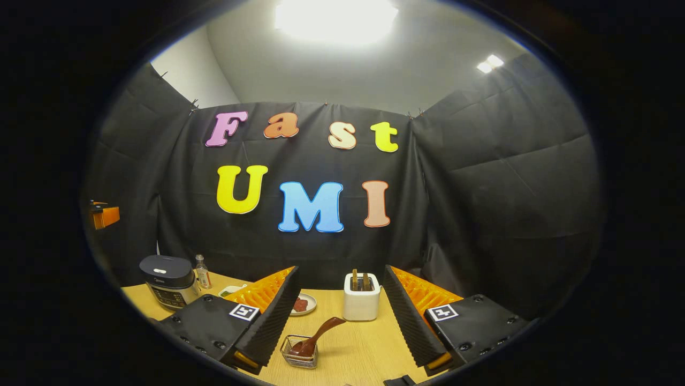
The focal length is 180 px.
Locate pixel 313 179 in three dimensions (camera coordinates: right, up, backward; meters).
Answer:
(-0.183, 0.109, -0.979)

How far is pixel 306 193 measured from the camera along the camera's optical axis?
95.8 cm

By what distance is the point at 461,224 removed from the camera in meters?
0.727

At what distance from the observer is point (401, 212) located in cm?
100.4

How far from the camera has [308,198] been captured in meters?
0.948

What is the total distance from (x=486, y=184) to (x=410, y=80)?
2199 mm

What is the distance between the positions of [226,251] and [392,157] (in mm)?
1272

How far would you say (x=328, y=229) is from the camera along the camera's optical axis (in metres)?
0.934

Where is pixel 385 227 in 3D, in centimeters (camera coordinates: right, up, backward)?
(24.2, -20.8, -99.1)

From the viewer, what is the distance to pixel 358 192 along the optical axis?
3.289 ft

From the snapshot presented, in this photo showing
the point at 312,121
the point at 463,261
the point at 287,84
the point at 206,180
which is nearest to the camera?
the point at 463,261

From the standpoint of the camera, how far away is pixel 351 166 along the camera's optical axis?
3.379 feet

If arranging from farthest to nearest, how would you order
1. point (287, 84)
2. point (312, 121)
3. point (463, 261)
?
point (287, 84) → point (312, 121) → point (463, 261)

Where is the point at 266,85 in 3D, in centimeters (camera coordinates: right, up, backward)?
(-124.2, 198.9, -194.1)

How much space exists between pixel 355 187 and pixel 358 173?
0.102 metres

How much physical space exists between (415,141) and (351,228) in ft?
2.776

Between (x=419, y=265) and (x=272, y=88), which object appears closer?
(x=419, y=265)

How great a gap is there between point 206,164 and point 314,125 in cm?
80.0

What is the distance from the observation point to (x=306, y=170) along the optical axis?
3.229ft

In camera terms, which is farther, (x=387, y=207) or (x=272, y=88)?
(x=272, y=88)

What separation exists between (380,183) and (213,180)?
105.5 cm

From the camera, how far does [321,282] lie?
34.50 inches

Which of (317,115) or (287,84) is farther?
(287,84)
